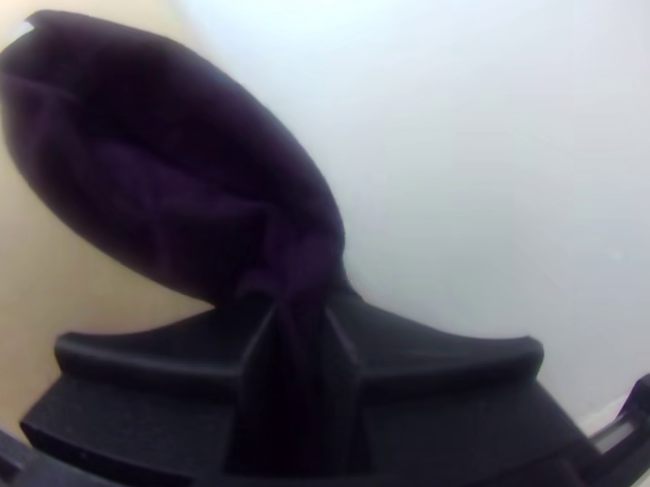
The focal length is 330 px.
Q: Length of the straight line joining the spot at column 287, row 29 and the spot at column 479, row 130, in millimetres?
A: 343 mm
Q: From the camera's point of view, is the spot at column 287, row 29 more than 1000 mm away? True or false?
A: False
Q: Is the spot at column 444, row 113 nearer to the camera than the spot at column 412, row 228, or the other way round?
A: The spot at column 444, row 113
Q: What distance is the spot at column 479, row 130 from the camera at, in millimetres?
A: 411 mm
Q: What is the Euclidean distance between the spot at column 412, row 228 and the spot at column 444, row 113, in millimetres?
A: 181 mm
Q: The spot at column 442, row 166 — depth, in millimetres?
A: 447 mm
